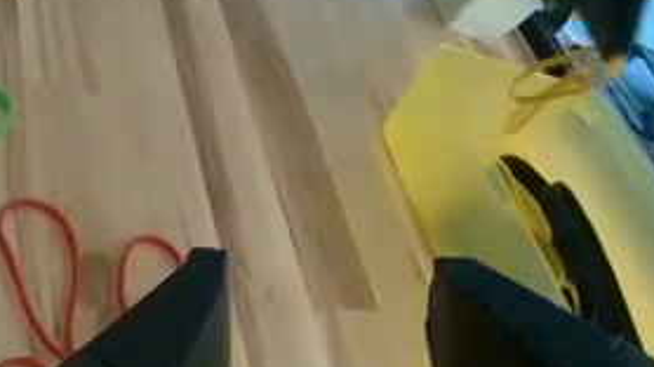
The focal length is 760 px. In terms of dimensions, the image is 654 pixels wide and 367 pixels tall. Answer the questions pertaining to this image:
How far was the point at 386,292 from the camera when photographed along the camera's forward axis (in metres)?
0.408

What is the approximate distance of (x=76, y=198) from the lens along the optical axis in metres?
0.324

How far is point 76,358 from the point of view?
0.234 ft

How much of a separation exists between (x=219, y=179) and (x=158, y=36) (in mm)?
98

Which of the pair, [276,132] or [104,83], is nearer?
[104,83]

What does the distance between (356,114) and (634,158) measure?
0.686ft

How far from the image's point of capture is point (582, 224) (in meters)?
0.514

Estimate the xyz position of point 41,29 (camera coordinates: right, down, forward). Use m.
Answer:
(-0.144, -0.078, 0.370)

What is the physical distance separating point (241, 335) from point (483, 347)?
260 millimetres

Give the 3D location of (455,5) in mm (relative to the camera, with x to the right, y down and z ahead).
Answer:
(105, -148, 635)

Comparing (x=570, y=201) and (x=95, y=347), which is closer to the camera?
(x=95, y=347)

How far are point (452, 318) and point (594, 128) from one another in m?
0.516

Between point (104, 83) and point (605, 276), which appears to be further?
point (605, 276)

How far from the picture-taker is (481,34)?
666mm

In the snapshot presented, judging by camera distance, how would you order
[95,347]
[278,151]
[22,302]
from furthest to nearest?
[278,151] → [22,302] → [95,347]

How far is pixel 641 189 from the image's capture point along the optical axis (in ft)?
1.809

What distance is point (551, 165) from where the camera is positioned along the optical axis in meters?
0.592

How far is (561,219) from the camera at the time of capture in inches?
20.02

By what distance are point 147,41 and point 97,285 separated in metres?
0.162

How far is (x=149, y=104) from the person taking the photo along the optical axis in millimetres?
385

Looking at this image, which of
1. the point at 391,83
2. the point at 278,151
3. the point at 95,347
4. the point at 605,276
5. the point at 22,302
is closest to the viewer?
the point at 95,347

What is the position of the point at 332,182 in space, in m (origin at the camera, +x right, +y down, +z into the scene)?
(0.003, -0.001, 0.436)

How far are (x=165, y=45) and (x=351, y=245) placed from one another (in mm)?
151
